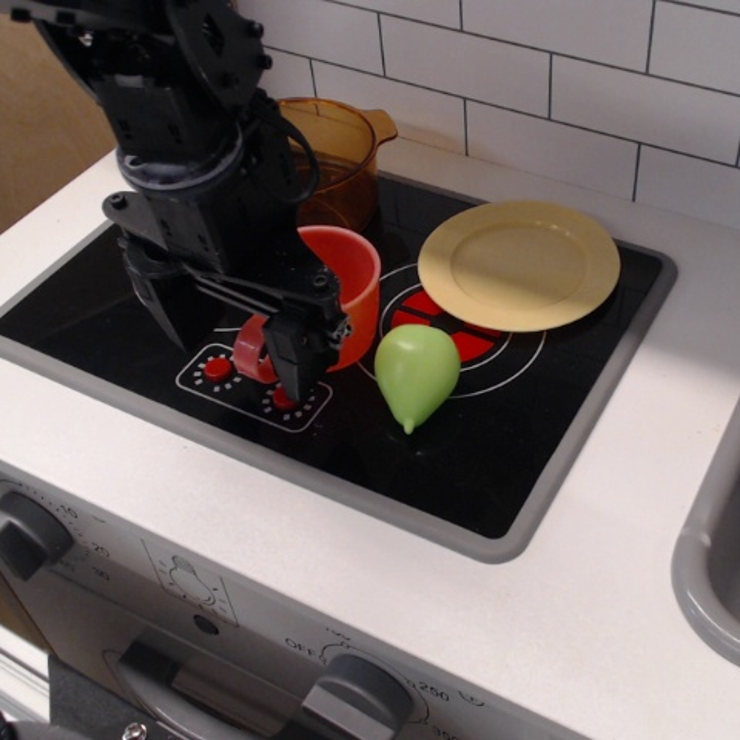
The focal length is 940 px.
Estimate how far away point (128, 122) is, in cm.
27.4
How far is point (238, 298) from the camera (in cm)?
34.4
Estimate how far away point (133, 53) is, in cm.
26.8
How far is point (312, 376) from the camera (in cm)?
34.9
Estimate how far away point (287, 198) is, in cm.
33.4
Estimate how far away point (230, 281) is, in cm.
32.3
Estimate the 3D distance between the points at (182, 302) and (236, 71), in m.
0.121
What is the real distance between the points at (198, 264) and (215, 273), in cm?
0.7
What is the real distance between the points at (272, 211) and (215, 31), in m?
0.069
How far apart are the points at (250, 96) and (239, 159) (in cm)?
1.9
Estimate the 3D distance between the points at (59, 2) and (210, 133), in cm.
8.0
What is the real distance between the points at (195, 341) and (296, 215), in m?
0.083
